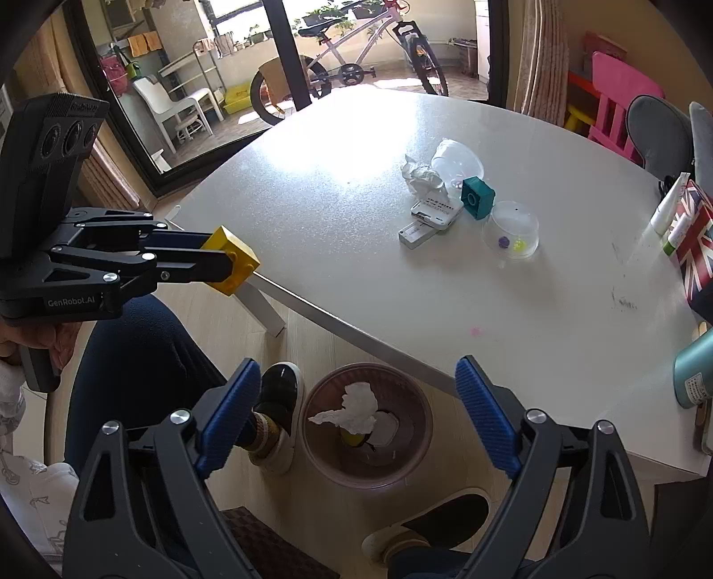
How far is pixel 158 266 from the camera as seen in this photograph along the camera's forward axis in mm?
112

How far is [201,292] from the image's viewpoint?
2.937 feet

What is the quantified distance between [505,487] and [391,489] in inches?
10.27

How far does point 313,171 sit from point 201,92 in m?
2.591

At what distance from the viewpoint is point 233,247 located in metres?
0.147

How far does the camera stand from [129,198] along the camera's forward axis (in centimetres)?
114.6

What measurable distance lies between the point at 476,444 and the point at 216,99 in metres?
3.157

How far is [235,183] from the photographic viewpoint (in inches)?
15.15

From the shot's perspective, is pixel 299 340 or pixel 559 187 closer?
pixel 559 187

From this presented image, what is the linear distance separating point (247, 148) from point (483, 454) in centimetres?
82.0

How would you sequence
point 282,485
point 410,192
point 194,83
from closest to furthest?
point 410,192, point 282,485, point 194,83

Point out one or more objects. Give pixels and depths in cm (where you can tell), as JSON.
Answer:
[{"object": "pale grey speckled tabletop", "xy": [339, 147], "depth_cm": 38.4}, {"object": "glass balcony doorway", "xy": [285, 67]}]

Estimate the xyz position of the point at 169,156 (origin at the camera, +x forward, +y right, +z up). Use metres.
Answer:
(1.877, -1.736, 1.221)

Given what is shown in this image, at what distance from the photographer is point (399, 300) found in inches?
8.77

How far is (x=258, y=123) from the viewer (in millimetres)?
1742

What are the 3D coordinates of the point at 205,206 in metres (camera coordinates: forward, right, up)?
(0.367, -0.235, 0.128)

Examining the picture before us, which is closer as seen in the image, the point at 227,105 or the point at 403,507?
the point at 403,507

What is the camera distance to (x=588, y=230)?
0.225m
